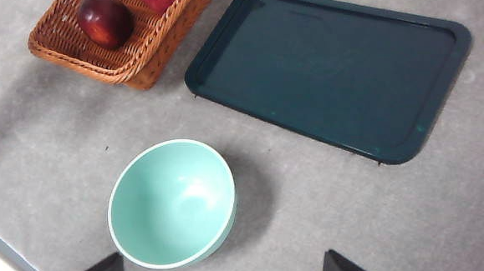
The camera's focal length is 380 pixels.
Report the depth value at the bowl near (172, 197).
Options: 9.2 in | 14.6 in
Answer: 14.6 in
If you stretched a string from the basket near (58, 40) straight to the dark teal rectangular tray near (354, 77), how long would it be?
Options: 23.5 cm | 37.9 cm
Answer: 37.9 cm
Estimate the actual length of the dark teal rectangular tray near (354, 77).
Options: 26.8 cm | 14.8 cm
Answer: 26.8 cm
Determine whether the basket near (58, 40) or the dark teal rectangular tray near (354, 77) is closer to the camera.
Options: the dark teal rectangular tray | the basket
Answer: the dark teal rectangular tray
